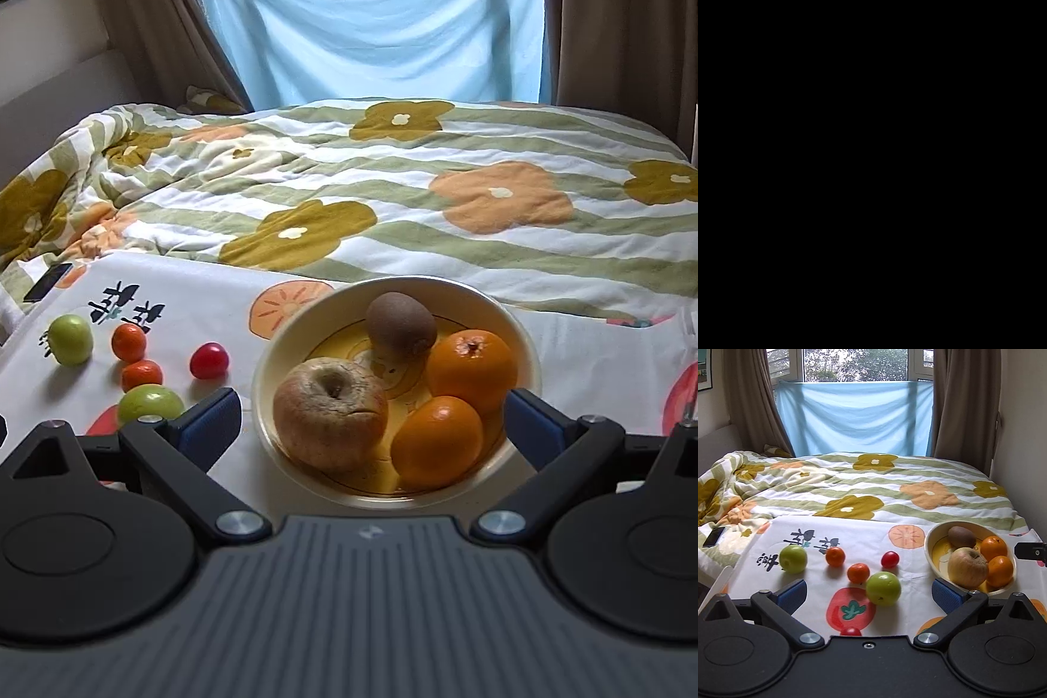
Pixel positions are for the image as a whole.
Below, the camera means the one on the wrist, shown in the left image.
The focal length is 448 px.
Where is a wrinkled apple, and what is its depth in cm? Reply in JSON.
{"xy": [330, 414], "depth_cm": 24.2}
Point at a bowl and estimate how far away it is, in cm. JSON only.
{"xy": [531, 363], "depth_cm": 28.4}
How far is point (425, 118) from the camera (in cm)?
114.7
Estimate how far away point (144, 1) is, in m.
1.391
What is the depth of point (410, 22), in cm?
136.9
